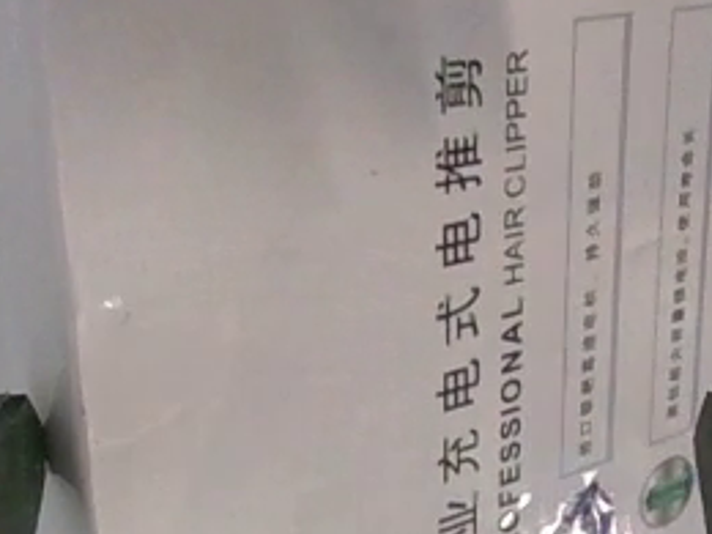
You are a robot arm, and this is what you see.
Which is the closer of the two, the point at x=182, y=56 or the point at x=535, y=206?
The point at x=182, y=56.
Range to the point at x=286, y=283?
0.152 m.
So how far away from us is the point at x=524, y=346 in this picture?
0.179 m.
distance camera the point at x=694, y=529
0.214 m.
